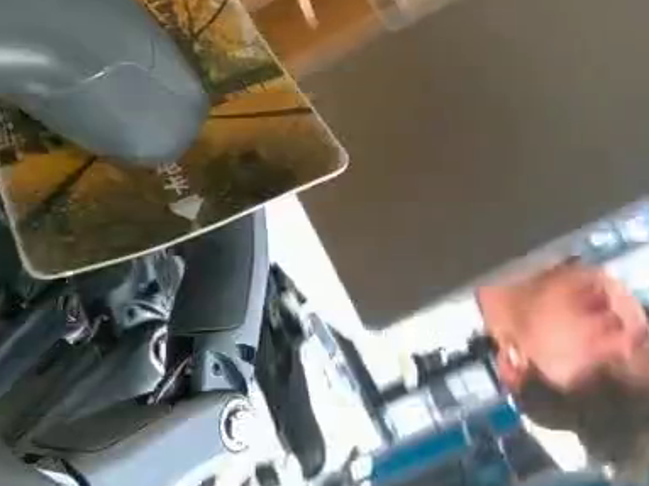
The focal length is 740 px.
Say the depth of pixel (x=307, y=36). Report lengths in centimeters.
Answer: 27.0 centimetres
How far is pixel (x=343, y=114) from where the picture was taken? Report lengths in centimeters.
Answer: 37.0 centimetres
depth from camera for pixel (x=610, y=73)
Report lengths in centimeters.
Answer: 35.1 centimetres
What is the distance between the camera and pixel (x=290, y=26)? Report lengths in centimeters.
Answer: 27.0 centimetres
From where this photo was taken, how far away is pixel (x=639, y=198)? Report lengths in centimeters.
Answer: 33.1 centimetres
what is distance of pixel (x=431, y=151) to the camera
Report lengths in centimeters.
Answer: 35.6 centimetres
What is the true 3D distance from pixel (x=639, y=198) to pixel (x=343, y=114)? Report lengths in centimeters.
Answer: 13.4 centimetres
